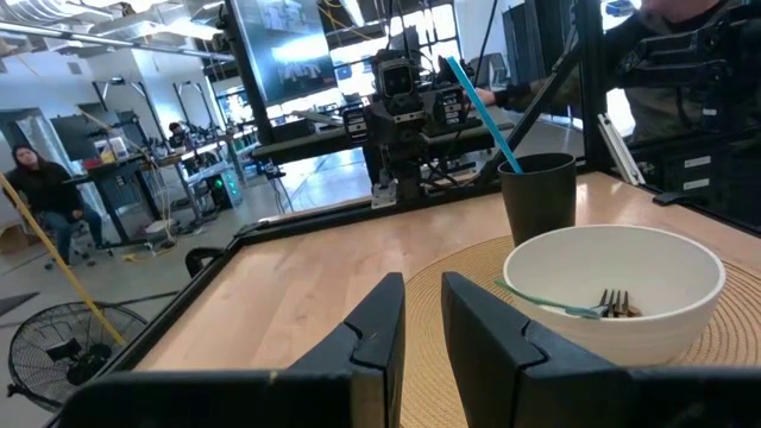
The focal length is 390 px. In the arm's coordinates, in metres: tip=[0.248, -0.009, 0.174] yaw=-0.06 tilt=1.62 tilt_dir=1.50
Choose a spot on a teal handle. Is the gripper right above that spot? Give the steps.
Teal handle: at (574, 310)
Where the gripper would land: below the image
Gap right in the image ≈ 0.100 m
Gap up in the image ≈ 0.138 m
Image right, in the arm's axes = (cos(yaw), sin(yaw)) = (cos(-0.06), sin(-0.06)) = (0.998, -0.060)
Image up, in the arm's axes = (-sin(yaw), cos(yaw)) = (0.060, 0.998)
Move = gap right · image right + gap up · image up = 0.100 · (0.998, -0.060) + 0.138 · (0.060, 0.998) = (0.108, 0.132) m
Goal = tip + move = (0.248, -0.009) + (0.108, 0.132) = (0.356, 0.123) m
Distance to move = √(0.108² + 0.132²) = 0.171 m
Lined up (within 0.02 m)? 0.171 ≥ 0.02, so no
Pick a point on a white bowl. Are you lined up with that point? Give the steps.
White bowl: at (579, 260)
Where the gripper would land: below the image
Gap right in the image ≈ 0.152 m
Gap up in the image ≈ 0.244 m
Image right, in the arm's axes = (cos(yaw), sin(yaw)) = (cos(-0.06), sin(-0.06)) = (0.998, -0.060)
Image up, in the arm's axes = (-sin(yaw), cos(yaw)) = (0.060, 0.998)
Move = gap right · image right + gap up · image up = 0.152 · (0.998, -0.060) + 0.244 · (0.060, 0.998) = (0.166, 0.234) m
Goal = tip + move = (0.248, -0.009) + (0.166, 0.234) = (0.414, 0.225) m
Distance to move = √(0.166² + 0.234²) = 0.287 m
Lined up (within 0.02 m)? 0.287 ≥ 0.02, so no
